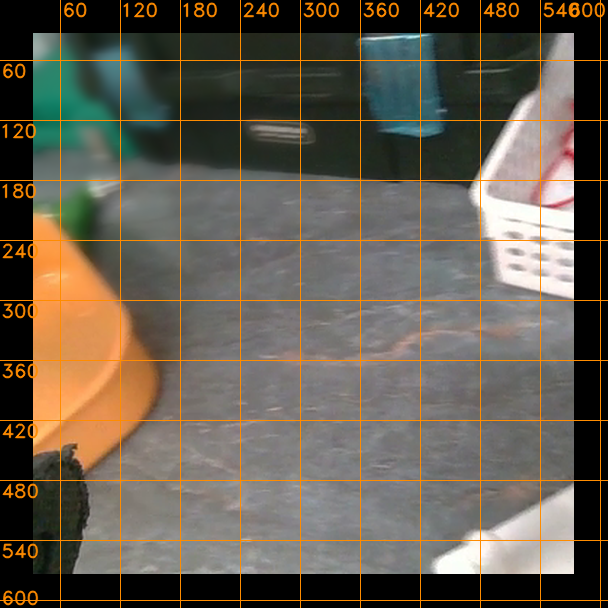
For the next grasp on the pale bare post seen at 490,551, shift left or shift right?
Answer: right
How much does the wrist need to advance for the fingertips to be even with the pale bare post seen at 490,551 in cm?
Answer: 7.1
